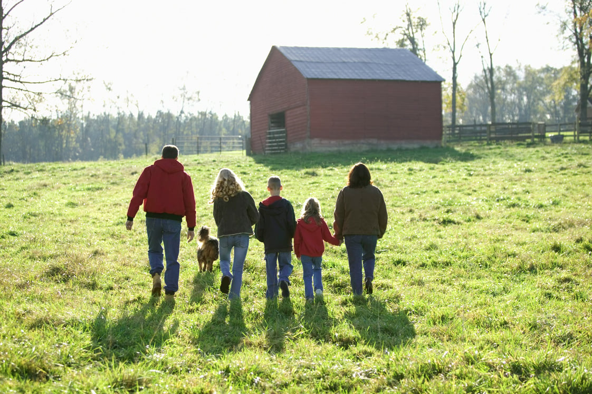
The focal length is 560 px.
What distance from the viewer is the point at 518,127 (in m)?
34.2

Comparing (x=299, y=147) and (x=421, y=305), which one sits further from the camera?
(x=299, y=147)

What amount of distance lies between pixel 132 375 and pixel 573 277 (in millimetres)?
6236

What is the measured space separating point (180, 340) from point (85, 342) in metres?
0.85

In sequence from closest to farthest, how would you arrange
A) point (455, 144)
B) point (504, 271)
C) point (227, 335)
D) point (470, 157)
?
1. point (227, 335)
2. point (504, 271)
3. point (470, 157)
4. point (455, 144)

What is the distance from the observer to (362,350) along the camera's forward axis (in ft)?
16.4

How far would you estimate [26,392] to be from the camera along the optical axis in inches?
147

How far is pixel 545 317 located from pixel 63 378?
4.77m

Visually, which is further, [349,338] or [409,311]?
[409,311]

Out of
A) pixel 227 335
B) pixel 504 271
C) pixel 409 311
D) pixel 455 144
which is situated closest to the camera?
pixel 227 335

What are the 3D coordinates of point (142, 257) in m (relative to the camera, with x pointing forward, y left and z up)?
(9.40, 2.59, -1.02)

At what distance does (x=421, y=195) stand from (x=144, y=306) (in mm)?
10626

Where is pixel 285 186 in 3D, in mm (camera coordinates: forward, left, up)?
(17375, 322, 322)

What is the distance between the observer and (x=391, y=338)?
533cm

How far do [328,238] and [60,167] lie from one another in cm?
2146

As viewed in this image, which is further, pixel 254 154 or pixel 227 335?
pixel 254 154

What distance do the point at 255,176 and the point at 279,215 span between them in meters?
13.1

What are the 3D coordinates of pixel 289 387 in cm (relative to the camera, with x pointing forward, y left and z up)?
(416, 5, -143)

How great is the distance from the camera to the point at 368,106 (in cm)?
3047

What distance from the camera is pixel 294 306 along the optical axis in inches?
258

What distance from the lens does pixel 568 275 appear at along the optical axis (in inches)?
307

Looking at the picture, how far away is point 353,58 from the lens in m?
32.8

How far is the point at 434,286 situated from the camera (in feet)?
25.1
